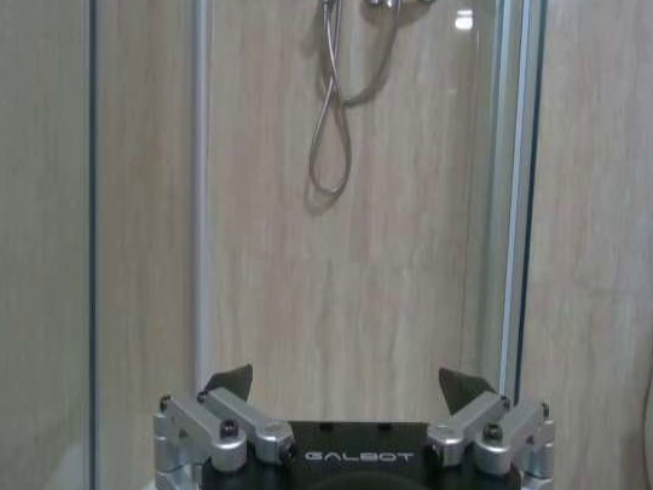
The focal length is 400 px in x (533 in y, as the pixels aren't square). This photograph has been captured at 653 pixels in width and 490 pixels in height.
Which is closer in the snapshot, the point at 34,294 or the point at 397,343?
the point at 34,294

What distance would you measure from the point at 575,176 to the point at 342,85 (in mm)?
647

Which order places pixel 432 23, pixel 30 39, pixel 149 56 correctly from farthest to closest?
1. pixel 432 23
2. pixel 149 56
3. pixel 30 39

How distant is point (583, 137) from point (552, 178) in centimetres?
10.7

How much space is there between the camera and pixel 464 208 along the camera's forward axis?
1081mm

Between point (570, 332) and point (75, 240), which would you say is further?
point (570, 332)

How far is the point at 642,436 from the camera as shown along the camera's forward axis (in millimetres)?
990

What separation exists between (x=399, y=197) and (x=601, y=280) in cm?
53.9

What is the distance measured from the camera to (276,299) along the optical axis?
1.21 meters

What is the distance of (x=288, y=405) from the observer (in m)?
1.21

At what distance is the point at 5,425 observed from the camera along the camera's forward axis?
25.58 inches

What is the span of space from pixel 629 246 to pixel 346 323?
747 millimetres

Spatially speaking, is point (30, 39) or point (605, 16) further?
point (605, 16)

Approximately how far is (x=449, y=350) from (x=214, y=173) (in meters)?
0.81

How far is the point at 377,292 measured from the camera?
113.5cm

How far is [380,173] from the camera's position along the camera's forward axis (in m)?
1.13

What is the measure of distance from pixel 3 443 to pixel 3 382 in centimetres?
7.7

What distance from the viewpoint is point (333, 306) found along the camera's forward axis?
116.7 centimetres

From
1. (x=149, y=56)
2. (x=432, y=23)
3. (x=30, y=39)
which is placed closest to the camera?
(x=30, y=39)

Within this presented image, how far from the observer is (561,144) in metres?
1.03

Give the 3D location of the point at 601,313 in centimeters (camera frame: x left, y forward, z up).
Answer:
(-70.9, 101.3, -13.3)

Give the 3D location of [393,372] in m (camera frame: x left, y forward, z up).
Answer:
(-0.193, 1.132, -0.272)

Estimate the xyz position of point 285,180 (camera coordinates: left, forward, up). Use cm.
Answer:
(12.1, 119.1, 14.6)
